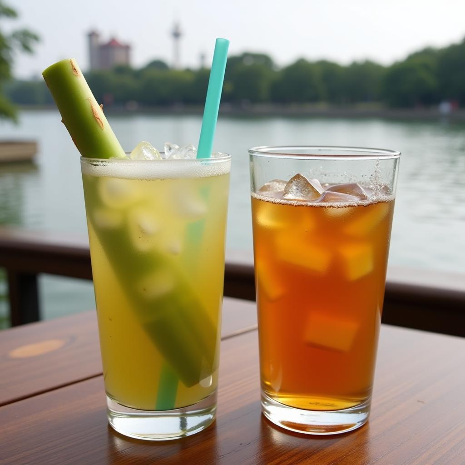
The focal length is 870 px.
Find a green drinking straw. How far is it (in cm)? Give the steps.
Position in the image: (202, 153)
Edges: (163, 409), (222, 38)
Size in the image = √((222 - 163)² + (409 - 38)²) = 376 px
Actual size ≈ 19.1 cm
Depth = focal length · actual size / size in the image = 870 · 19.1 / 376 = 44.2 cm
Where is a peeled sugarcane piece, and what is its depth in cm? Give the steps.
Position in the image: (128, 261)
Edges: (54, 66), (198, 380)
Size in the image = √((198 - 54)² + (380 - 66)²) = 345 px
Actual size ≈ 17.3 cm
Depth = focal length · actual size / size in the image = 870 · 17.3 / 345 = 43.6 cm
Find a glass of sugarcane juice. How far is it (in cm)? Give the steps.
Position in the image: (157, 288)
Edges: (155, 160), (162, 437)
Size in the image = √((162 - 155)² + (437 - 160)²) = 277 px
Actual size ≈ 14.0 cm
Depth = focal length · actual size / size in the image = 870 · 14.0 / 277 = 44.0 cm
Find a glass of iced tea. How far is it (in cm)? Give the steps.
Position in the image: (321, 279)
Edges: (316, 432), (325, 149)
Size in the image = √((325 - 316)² + (432 - 149)²) = 283 px
Actual size ≈ 14.6 cm
Depth = focal length · actual size / size in the image = 870 · 14.6 / 283 = 44.9 cm
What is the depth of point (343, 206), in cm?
43.9
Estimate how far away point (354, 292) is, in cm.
44.5
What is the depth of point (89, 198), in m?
0.446
